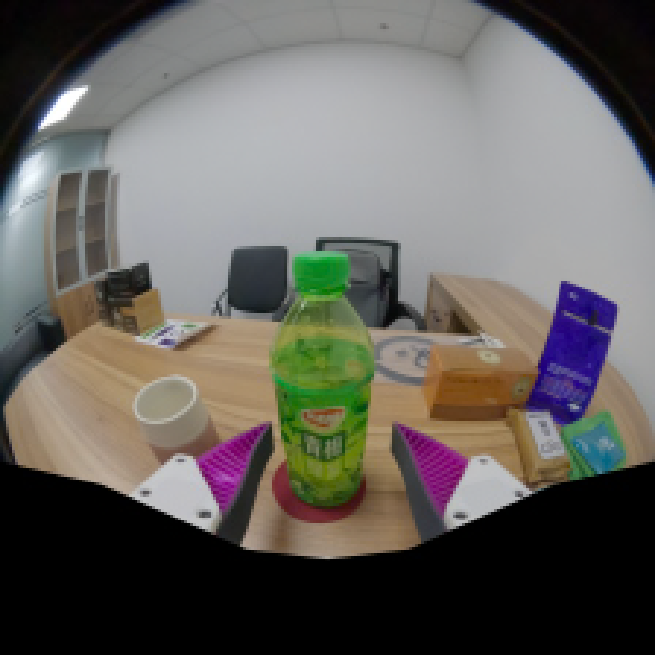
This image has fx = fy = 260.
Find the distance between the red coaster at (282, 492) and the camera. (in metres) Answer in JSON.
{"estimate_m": 0.197}
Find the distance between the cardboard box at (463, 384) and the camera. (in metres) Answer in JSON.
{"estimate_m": 0.263}
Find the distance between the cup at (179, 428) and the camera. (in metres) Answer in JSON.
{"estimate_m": 0.179}
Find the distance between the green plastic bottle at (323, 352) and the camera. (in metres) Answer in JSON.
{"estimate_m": 0.127}
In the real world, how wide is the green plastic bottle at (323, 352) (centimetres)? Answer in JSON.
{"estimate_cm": 5.3}
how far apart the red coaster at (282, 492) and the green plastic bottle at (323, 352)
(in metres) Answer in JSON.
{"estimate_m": 0.163}
